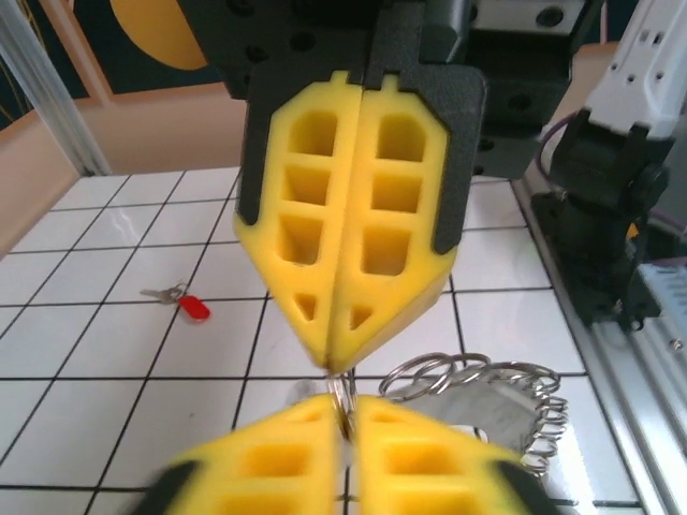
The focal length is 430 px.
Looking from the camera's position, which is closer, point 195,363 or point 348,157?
point 348,157

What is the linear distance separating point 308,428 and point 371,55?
0.078m

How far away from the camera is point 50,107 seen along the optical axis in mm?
711

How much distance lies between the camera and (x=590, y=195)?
0.377 m

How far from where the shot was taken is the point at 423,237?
91 mm

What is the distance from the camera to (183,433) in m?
0.361

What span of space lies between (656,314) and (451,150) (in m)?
0.401

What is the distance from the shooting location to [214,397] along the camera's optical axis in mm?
383

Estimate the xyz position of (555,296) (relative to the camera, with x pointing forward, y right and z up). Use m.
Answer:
(0.421, 0.213, -0.037)

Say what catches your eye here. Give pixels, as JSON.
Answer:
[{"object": "keyring", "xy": [478, 395]}]

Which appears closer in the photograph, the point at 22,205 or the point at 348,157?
the point at 348,157

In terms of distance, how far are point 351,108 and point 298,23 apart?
0.098ft

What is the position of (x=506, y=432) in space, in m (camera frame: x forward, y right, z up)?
(0.318, 0.124, -0.131)

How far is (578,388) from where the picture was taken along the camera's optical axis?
347 millimetres

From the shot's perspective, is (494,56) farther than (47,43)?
No

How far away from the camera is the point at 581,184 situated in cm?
37.9

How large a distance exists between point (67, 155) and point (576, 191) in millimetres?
814

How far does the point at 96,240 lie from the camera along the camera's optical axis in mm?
588
